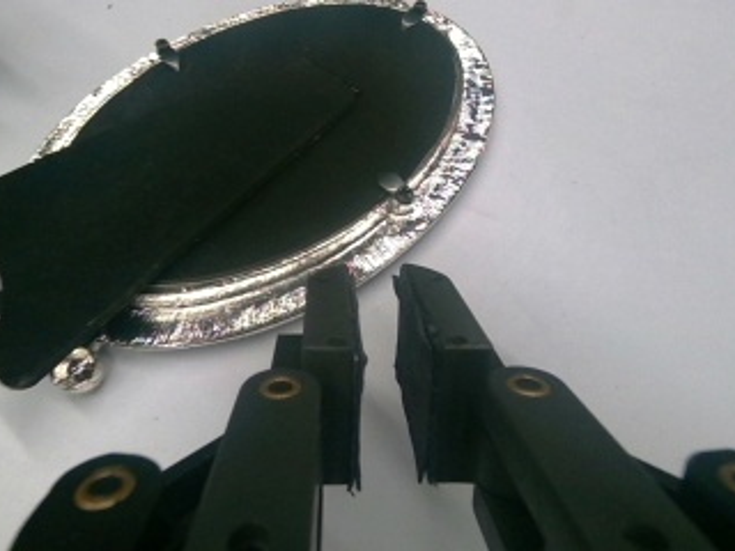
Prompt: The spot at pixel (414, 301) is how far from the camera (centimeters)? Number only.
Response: 8.7

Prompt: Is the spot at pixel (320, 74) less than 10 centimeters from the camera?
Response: No.

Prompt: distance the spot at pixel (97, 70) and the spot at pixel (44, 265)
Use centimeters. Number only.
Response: 10.8

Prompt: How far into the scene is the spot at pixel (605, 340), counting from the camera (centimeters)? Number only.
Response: 13.5

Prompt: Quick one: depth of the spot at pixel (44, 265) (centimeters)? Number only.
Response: 11.9

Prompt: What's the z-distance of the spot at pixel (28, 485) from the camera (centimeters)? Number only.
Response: 11.0

